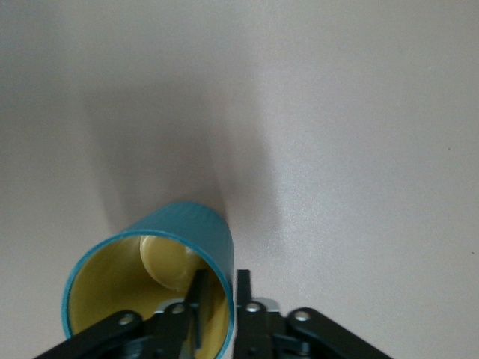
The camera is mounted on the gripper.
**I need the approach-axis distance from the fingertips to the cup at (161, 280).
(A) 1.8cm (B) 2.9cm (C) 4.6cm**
(C)

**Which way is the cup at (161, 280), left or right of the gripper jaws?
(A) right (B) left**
(B)

